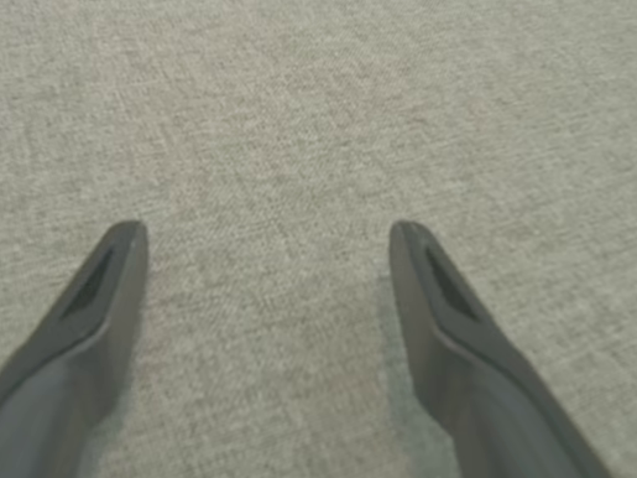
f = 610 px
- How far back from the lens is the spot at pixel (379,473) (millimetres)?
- ~92 millimeters
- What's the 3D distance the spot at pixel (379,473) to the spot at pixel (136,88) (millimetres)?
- ~95 millimeters
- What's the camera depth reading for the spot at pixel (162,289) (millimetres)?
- ~102 millimeters
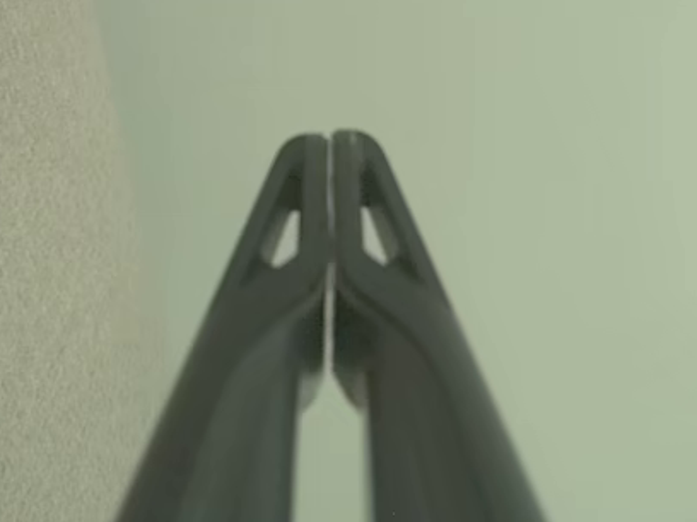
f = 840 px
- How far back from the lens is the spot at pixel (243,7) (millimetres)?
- ~780 millimeters
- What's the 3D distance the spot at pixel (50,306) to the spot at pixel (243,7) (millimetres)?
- ~500 millimeters
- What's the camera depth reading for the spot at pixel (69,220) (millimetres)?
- ~379 millimeters
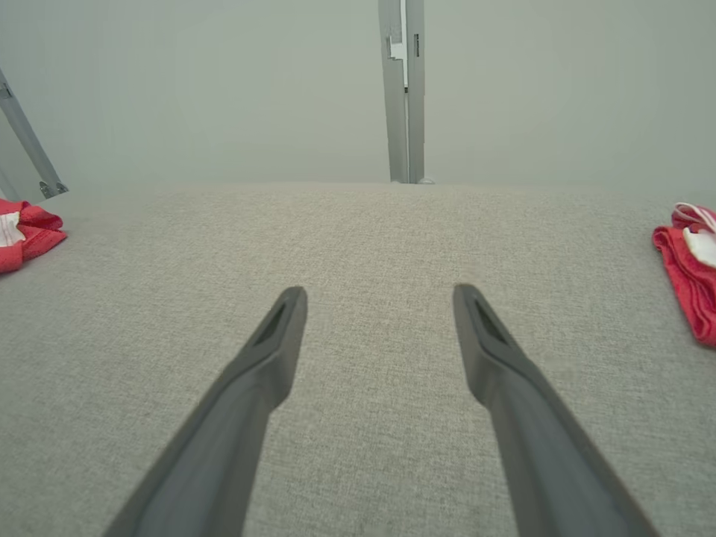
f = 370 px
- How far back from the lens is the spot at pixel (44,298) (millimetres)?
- ~317 millimeters
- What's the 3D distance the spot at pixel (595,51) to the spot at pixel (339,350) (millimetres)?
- ~655 millimeters
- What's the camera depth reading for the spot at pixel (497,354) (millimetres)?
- ~81 millimeters
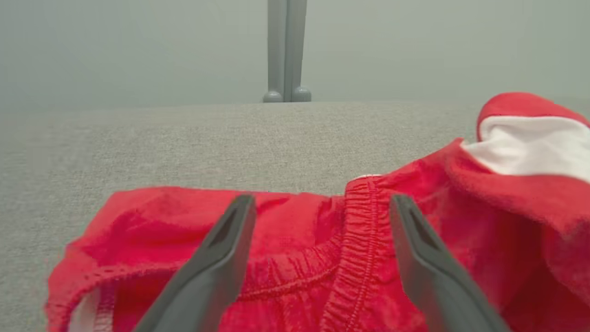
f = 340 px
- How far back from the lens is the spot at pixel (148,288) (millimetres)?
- ~141 millimeters
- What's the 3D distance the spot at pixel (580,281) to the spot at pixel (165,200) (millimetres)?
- ~181 millimeters
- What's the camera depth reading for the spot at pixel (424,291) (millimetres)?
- ~77 millimeters
